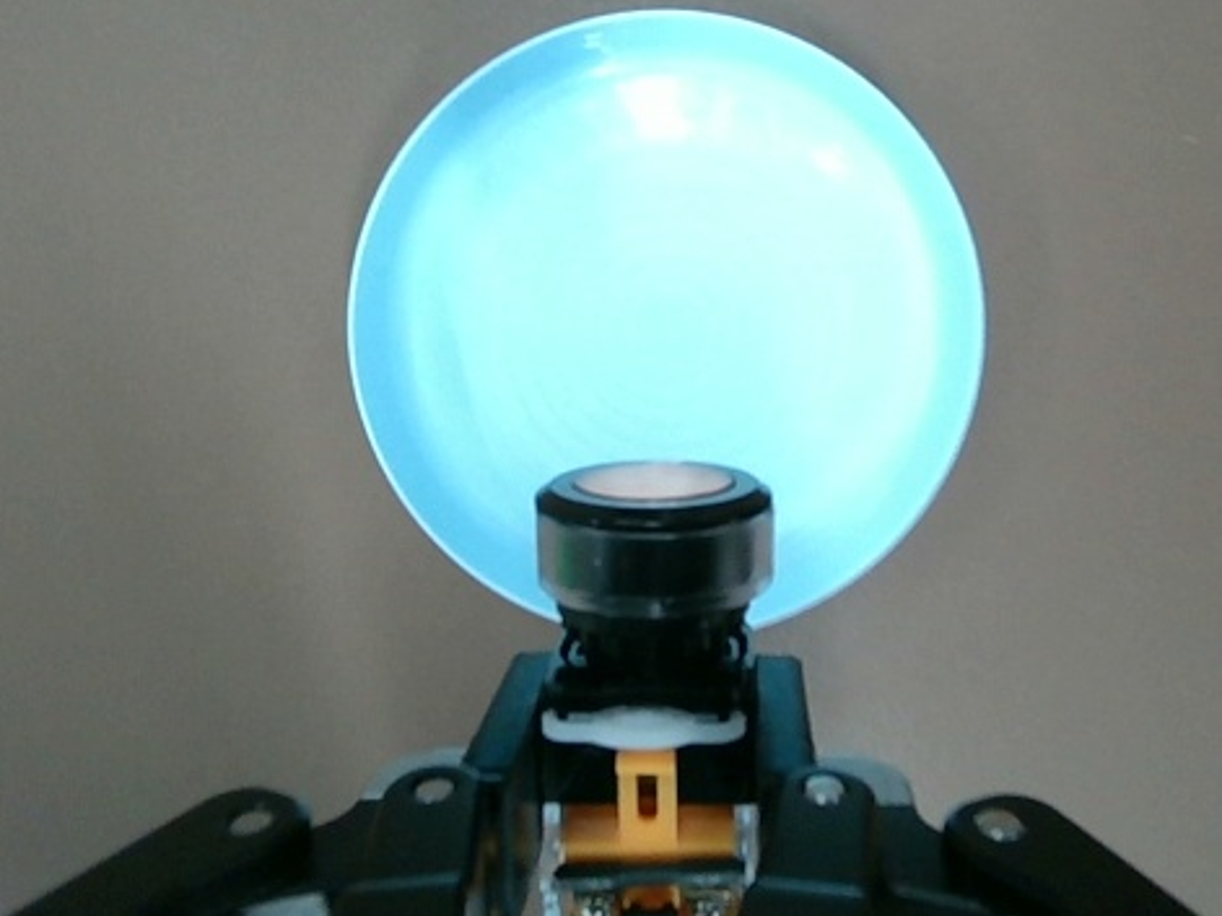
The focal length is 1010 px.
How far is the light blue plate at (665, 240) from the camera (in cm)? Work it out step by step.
Real size ~ 18.5 cm
Edges: (350, 303), (983, 327)
Apparent size = sqrt((983 - 350)**2 + (327 - 303)**2) = 633 px
Distance = focal length * real size / apparent size = 1010 * 18.5 / 633 = 29.5 cm
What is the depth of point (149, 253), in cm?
29.5
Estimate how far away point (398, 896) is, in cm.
9.2
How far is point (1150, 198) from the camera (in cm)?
31.8
